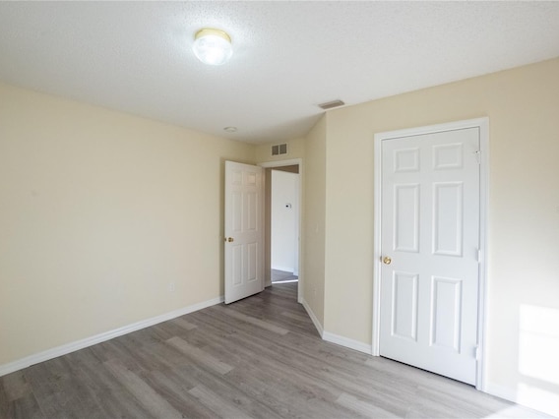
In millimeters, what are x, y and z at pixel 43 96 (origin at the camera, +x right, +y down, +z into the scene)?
(-2206, -1056, 2451)

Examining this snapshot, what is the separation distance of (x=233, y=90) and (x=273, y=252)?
4.47 metres

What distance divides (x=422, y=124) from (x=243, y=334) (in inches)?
111

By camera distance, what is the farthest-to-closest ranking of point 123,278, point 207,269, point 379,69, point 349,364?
1. point 207,269
2. point 123,278
3. point 349,364
4. point 379,69

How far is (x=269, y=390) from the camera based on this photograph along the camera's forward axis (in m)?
2.07

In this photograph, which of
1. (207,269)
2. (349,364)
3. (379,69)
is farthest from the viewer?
(207,269)

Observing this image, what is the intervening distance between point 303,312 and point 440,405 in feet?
6.31

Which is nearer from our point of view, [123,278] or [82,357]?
[82,357]

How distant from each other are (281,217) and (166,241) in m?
3.29

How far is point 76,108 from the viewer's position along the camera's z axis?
264 centimetres

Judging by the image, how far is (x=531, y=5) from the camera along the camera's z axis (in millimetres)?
1380

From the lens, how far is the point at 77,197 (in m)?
2.66

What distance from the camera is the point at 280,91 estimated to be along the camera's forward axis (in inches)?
94.5

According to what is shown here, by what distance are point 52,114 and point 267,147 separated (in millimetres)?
2746

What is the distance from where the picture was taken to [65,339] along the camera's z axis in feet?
8.47

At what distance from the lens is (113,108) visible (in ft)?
9.37

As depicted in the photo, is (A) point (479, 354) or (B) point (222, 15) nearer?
(B) point (222, 15)

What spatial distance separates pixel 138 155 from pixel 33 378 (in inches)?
90.0

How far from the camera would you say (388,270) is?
2.51 m

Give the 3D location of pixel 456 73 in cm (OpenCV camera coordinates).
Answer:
(137, -106, 206)

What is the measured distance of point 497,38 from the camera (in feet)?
5.38

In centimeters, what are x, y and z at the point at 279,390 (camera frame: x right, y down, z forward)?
(0, 142, 207)
